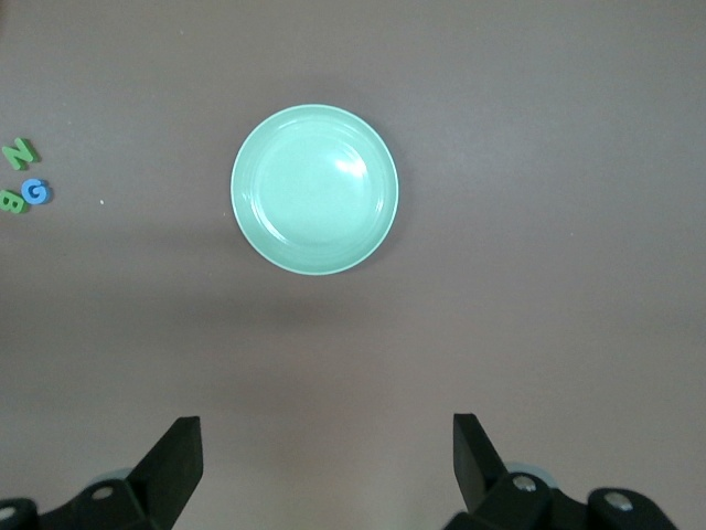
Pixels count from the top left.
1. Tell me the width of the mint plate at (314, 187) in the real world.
7.9in.
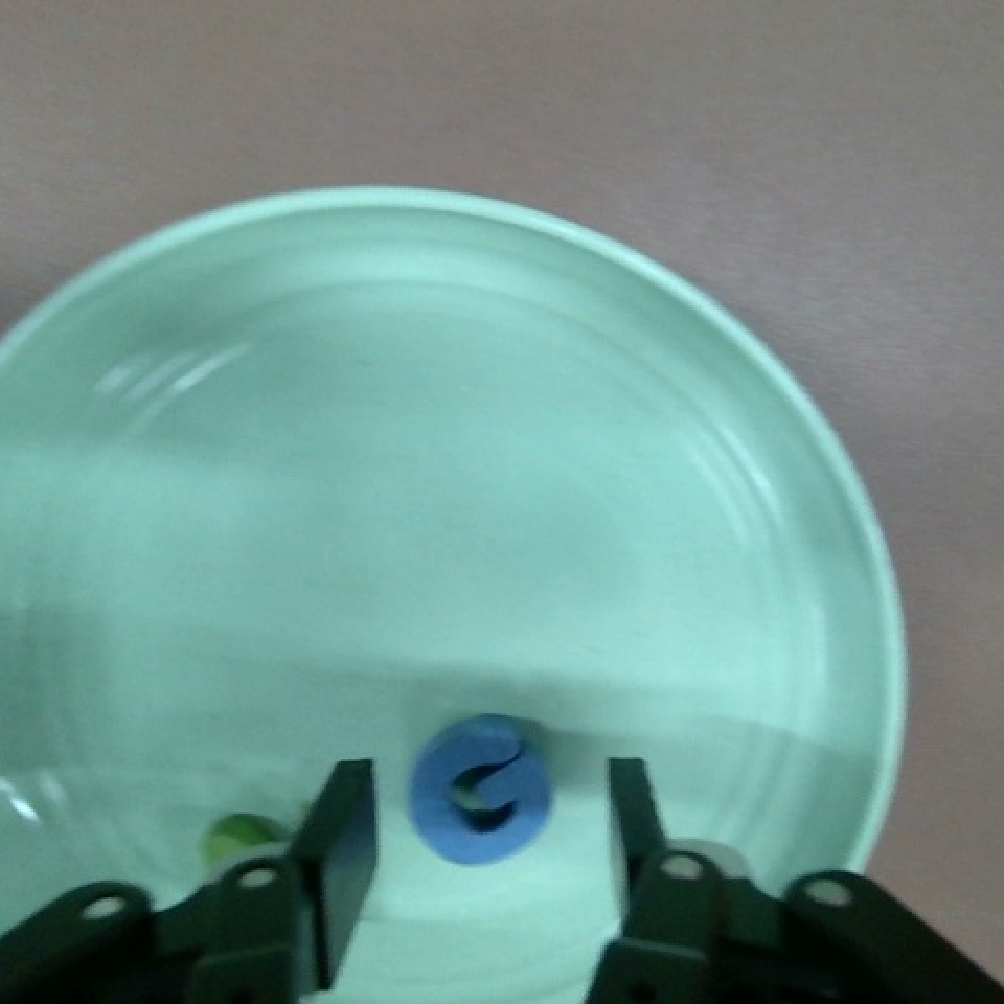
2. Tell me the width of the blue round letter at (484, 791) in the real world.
1.2in.
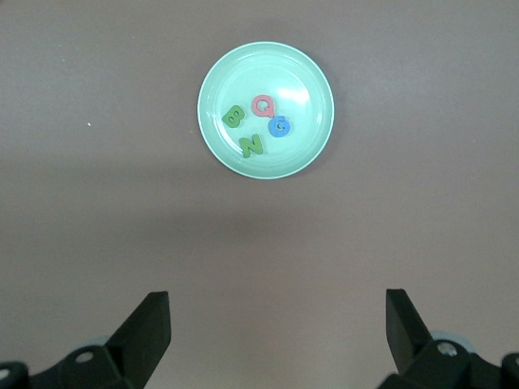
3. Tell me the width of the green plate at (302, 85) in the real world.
7.9in.
